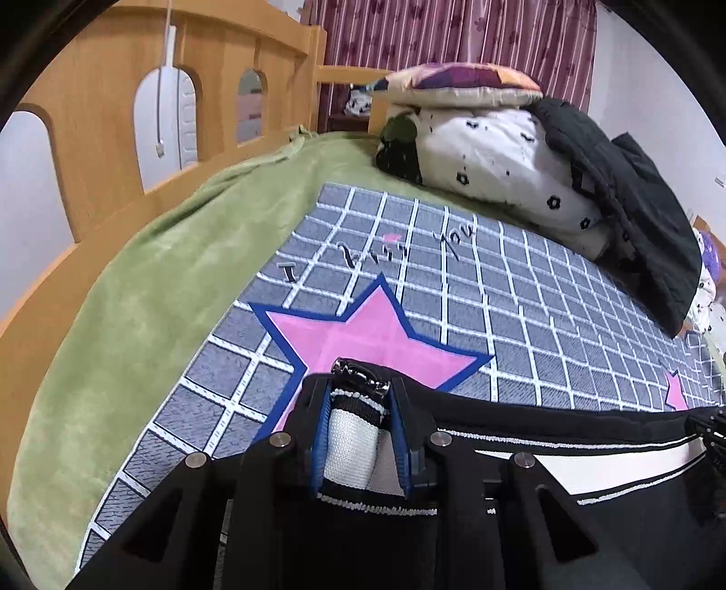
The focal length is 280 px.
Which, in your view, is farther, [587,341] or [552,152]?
[552,152]

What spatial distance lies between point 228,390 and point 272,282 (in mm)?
108

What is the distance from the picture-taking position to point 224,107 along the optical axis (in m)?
0.333

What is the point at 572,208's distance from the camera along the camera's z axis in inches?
14.03

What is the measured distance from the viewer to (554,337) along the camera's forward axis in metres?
0.233

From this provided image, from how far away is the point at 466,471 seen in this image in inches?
2.49

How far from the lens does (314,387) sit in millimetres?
112

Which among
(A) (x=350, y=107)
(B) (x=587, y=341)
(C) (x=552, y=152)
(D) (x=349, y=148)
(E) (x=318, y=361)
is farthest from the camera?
(A) (x=350, y=107)

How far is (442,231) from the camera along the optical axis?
1.113ft

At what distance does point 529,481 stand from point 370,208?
13.43 inches

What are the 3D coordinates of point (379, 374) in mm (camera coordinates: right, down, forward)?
(10, 28, 129)

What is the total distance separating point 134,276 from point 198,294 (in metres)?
0.087

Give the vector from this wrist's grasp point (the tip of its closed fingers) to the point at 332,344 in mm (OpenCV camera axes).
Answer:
(-18, -14, 67)

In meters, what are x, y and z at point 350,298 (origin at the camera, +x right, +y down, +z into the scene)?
(-0.006, -0.014, 0.235)

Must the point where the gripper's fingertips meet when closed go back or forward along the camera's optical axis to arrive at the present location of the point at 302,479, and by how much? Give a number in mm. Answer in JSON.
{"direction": "back", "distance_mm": 64}

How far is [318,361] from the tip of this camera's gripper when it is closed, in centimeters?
6.2

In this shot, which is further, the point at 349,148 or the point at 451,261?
the point at 349,148

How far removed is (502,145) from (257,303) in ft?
1.459

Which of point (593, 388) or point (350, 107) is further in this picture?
point (350, 107)

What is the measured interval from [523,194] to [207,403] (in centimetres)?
50.5

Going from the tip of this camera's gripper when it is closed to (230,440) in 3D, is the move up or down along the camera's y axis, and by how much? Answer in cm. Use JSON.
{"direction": "down", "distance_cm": 3.6}

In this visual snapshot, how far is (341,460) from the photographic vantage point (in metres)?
0.107

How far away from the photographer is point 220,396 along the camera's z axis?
0.153 metres

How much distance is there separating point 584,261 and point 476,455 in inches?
18.30

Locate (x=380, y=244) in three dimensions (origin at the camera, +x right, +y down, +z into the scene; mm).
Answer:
(25, -79, 304)

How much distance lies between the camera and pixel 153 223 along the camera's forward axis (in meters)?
0.256

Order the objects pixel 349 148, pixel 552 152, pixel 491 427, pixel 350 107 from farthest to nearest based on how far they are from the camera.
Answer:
pixel 350 107 → pixel 349 148 → pixel 552 152 → pixel 491 427
